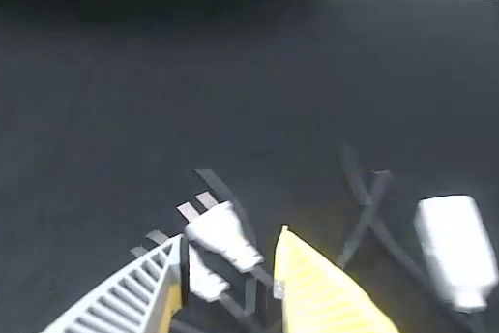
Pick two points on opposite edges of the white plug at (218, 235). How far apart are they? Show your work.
Physical size ≈ 2.3 cm
Edges: (202, 245), (240, 223)
Size in pixels = √((240 - 202)² + (245 - 223)²) = 44 px
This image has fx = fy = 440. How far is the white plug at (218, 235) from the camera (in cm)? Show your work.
Depth = focal length · physical size / size in pixels = 440 · 2.3 / 44 = 23.0 cm
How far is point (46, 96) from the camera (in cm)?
29.1
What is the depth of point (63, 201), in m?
0.25
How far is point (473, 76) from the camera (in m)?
0.35
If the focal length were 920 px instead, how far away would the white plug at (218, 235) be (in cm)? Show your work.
Depth = focal length · physical size / size in pixels = 920 · 2.3 / 44 = 48.1 cm
